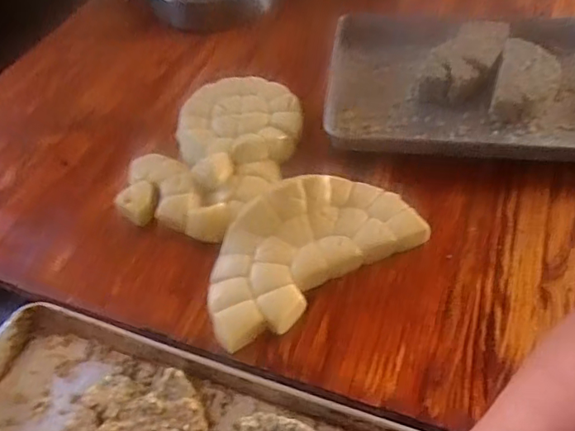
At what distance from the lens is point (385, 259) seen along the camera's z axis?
0.75m

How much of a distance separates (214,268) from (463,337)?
1.173 feet

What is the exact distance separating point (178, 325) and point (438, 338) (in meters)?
0.36

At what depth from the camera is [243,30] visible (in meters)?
1.26

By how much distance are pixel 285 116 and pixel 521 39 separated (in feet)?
1.68

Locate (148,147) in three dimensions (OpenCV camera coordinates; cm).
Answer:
(-24.5, -11.9, 93.9)

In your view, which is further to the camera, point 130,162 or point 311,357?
point 130,162

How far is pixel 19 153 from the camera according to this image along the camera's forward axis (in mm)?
955

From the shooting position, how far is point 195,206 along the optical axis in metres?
0.81

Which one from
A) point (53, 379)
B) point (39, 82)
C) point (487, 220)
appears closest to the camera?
point (53, 379)

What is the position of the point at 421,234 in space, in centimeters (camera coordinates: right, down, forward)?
(19.8, 2.8, 76.2)

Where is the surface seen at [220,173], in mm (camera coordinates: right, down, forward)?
(-108, -66, 849)

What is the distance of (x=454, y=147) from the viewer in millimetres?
863

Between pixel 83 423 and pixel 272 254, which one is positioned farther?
pixel 272 254

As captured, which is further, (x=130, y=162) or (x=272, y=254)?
(x=130, y=162)

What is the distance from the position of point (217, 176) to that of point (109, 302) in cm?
25.5

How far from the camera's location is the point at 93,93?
1.11m

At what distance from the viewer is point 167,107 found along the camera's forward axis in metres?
1.07

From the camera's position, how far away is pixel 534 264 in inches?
29.36

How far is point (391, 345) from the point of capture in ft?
2.22

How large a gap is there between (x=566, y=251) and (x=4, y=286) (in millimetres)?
842

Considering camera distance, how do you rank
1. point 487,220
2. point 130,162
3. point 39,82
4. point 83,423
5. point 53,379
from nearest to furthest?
point 83,423 → point 53,379 → point 487,220 → point 130,162 → point 39,82

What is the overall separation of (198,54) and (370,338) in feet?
2.42
